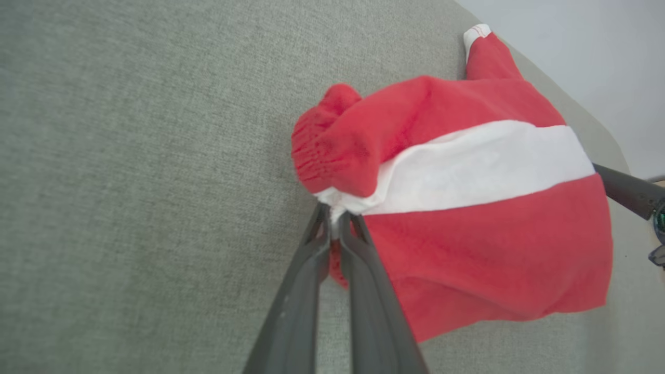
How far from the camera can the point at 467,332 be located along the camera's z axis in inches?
5.79

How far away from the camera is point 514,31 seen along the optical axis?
0.443 meters

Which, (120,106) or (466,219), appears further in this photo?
(466,219)

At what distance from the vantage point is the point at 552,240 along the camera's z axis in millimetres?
129

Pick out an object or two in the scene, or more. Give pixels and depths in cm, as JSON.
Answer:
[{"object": "garment", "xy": [467, 171], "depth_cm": 11.8}]

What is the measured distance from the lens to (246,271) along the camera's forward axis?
10.0 centimetres

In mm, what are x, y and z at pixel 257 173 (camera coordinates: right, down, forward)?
(-33, -10, 109)

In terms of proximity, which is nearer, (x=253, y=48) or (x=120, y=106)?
(x=120, y=106)

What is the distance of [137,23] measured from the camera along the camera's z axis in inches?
4.02

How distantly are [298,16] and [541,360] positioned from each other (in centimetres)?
28.6

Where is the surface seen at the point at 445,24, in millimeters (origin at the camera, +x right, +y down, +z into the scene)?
(102, -158, 223)

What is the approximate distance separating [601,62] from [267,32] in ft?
2.321

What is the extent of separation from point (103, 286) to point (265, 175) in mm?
69

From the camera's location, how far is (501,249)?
12.2 centimetres

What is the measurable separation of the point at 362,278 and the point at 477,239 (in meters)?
0.080

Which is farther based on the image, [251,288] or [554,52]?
[554,52]

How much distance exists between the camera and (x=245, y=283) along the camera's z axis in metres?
0.100

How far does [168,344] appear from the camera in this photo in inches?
3.41
